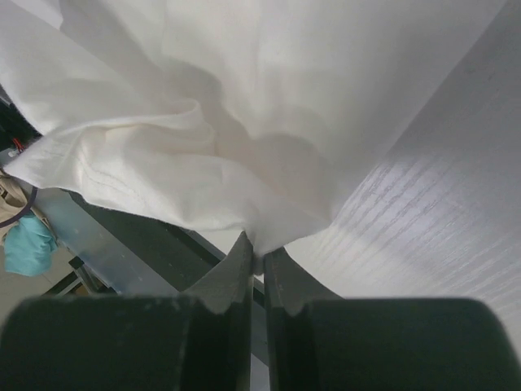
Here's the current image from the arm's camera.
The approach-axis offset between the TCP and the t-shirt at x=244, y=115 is 50 mm.
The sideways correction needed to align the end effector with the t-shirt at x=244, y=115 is 7 mm left.
